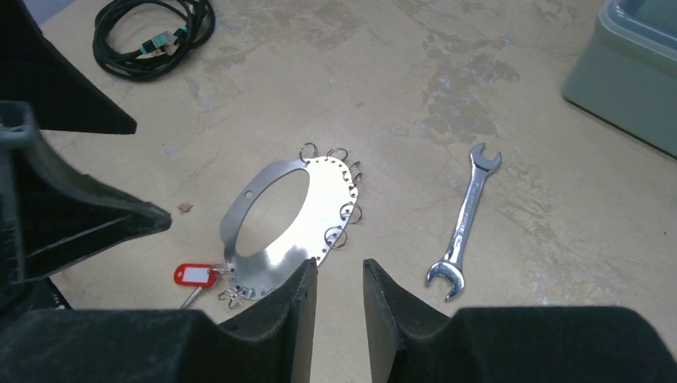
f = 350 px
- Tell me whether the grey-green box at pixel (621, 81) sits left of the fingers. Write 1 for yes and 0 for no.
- 0
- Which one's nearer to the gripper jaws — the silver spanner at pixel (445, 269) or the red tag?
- closer: the silver spanner
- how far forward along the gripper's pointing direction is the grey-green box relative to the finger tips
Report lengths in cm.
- About 22.3 cm.
